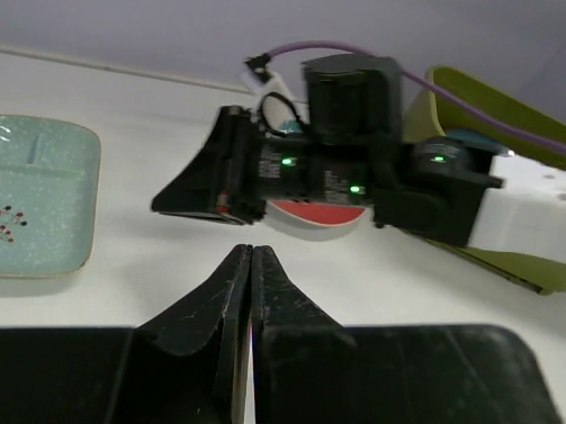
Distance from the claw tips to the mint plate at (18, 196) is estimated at 40.4 cm.
